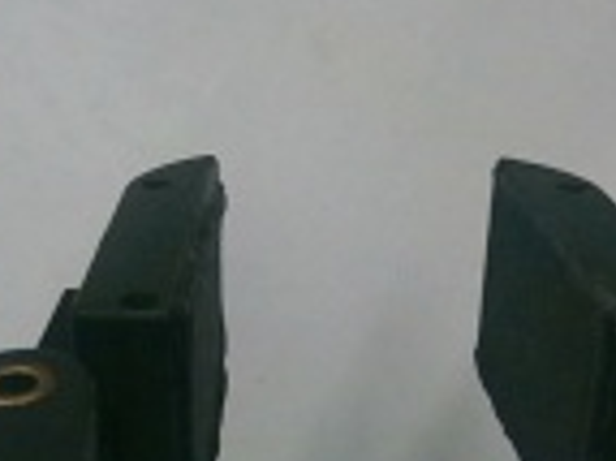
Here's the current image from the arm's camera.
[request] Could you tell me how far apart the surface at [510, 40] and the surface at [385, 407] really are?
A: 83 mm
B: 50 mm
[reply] A: 83 mm
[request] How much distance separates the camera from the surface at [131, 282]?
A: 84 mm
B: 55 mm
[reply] A: 84 mm
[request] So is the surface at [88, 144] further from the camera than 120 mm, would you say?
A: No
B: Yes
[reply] B: Yes
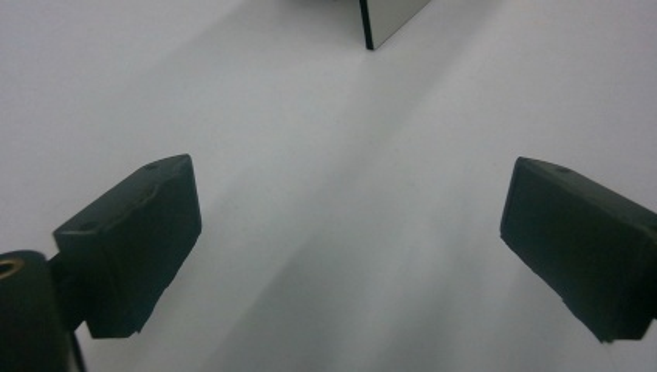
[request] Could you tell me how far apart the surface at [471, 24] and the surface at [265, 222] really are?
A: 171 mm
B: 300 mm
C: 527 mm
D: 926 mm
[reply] A: 171 mm
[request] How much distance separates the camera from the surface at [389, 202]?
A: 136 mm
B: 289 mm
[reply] A: 136 mm
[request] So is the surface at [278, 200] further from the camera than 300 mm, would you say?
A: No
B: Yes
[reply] A: No
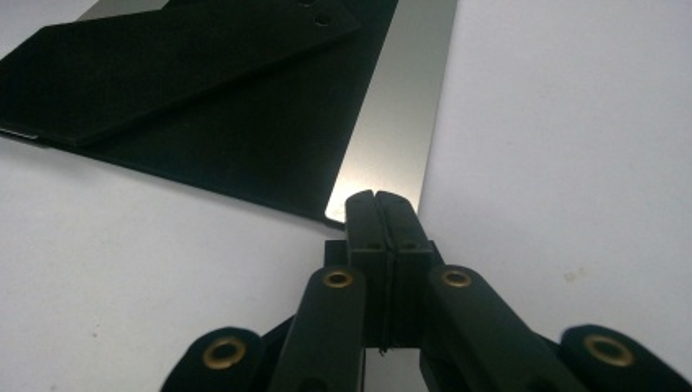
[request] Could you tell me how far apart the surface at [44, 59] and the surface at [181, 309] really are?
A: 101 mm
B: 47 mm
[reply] A: 101 mm
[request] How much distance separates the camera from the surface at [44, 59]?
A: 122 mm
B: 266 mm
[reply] A: 122 mm
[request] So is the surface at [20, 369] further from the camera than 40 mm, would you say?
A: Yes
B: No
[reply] A: Yes
